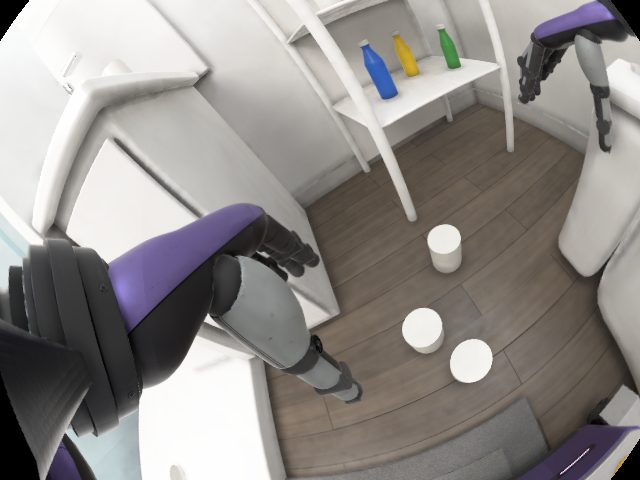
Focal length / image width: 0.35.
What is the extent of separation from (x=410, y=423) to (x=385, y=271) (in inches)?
19.80

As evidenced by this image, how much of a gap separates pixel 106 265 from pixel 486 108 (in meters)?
1.578

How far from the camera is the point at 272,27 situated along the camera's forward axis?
58.7cm

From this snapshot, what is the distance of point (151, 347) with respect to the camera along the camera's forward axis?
6.6 centimetres

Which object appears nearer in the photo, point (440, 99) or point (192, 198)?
point (192, 198)

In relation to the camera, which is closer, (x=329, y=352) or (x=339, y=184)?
(x=329, y=352)

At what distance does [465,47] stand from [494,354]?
1.453 metres

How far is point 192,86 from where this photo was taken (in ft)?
2.139

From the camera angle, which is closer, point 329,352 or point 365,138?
point 329,352

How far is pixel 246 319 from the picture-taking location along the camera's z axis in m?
0.120

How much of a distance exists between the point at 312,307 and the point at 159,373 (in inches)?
23.70

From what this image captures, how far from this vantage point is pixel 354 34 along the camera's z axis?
668mm

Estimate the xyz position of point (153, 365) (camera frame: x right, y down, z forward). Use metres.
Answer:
(-0.070, 0.053, 0.067)

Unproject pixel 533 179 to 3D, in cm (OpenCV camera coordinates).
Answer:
(83.0, -23.5, 58.2)

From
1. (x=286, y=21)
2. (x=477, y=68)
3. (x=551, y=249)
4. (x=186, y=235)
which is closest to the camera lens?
(x=186, y=235)

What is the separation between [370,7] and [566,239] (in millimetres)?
1111

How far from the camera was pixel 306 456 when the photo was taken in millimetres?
486

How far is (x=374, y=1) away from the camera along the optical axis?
449mm

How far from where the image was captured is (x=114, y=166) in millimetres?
260

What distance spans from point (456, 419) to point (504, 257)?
49.0 centimetres

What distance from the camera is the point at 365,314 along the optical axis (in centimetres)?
70.8

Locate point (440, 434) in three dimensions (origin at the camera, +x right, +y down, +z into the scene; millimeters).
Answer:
(309, 498, 370)

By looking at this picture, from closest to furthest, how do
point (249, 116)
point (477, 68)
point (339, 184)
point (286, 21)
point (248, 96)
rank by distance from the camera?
1. point (477, 68)
2. point (286, 21)
3. point (248, 96)
4. point (249, 116)
5. point (339, 184)
